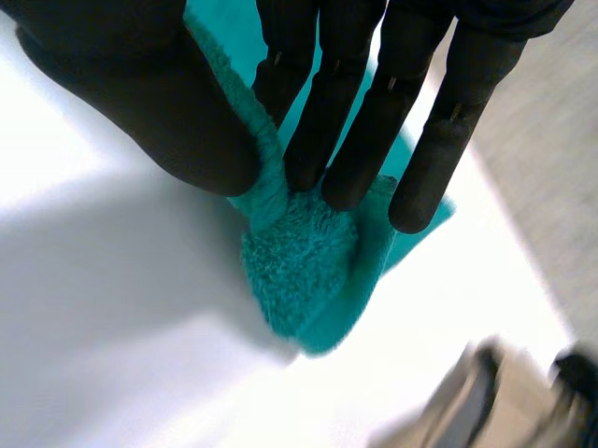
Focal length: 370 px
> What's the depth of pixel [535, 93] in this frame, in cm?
Approximately 51.4 cm.
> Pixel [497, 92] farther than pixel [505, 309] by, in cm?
13.3 cm.
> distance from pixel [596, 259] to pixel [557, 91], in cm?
Roughly 24.1 cm in a straight line.
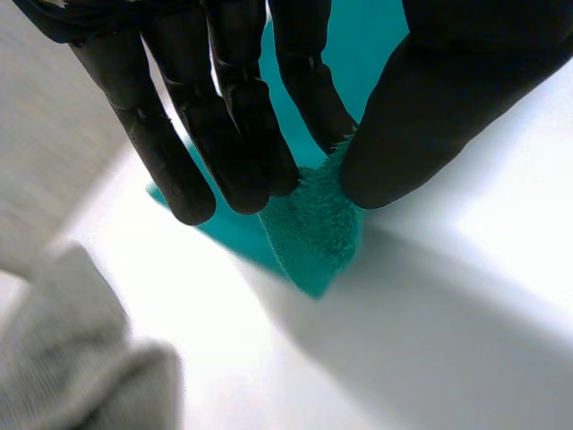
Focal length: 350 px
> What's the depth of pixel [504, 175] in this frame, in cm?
Approximately 18.4 cm.
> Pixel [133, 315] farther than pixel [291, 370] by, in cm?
11.9 cm.
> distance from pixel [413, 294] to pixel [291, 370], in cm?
Roughly 7.8 cm in a straight line.
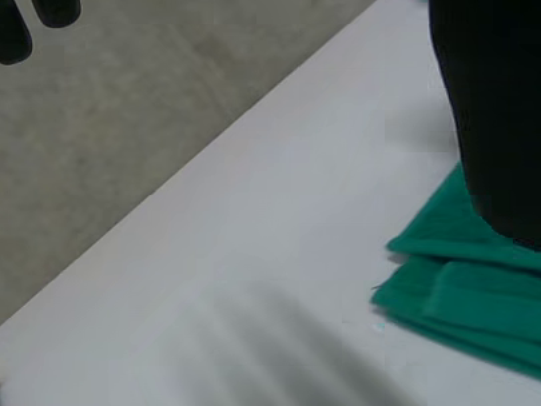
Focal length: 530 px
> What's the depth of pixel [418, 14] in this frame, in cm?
Approximately 66.3 cm.
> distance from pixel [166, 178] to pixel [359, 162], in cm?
Roughly 35.5 cm in a straight line.
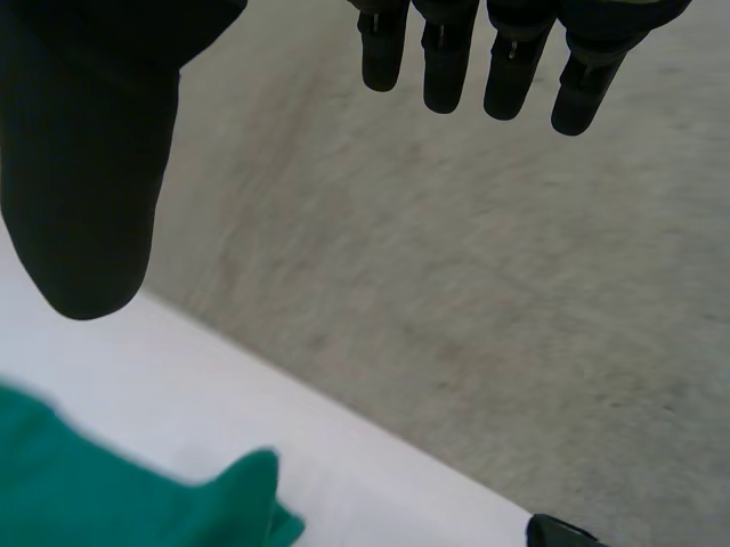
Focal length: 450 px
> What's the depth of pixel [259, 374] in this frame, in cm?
Approximately 66.8 cm.
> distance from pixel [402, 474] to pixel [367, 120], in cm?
Roughly 50.4 cm in a straight line.
